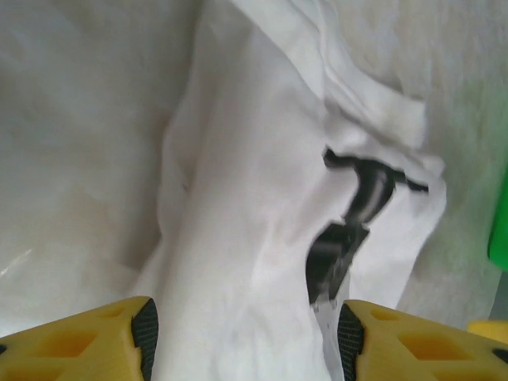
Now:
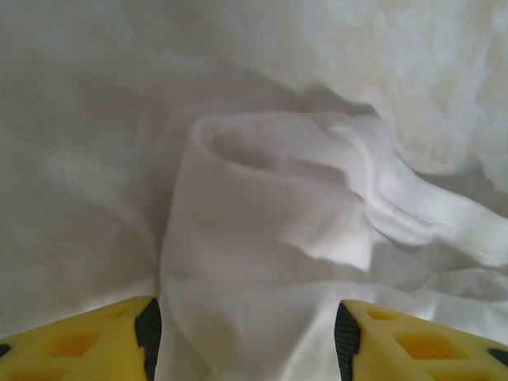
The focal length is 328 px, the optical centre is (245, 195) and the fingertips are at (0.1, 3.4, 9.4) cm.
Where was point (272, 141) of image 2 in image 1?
out of view
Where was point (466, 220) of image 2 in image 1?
[389, 105]
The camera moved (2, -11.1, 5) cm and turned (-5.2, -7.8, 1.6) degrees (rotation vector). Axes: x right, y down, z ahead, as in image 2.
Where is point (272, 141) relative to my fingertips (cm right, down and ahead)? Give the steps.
Match in image 1: out of view, so can't triangulate
Depth by eye ≈ 10.7 cm
Right of the camera = (x - centre x) * depth / focal length = (272 - 245) * 10.7 / 328 = 0.9 cm
Down from the camera = (y - centre y) * depth / focal length = (141 - 195) * 10.7 / 328 = -1.8 cm
From the fingertips = (right, down, depth) - fingertips = (0.9, -1.8, 10.7) - (0.1, 3.4, 9.4) = (0.8, -5.2, 1.3) cm
Between the fingers? no
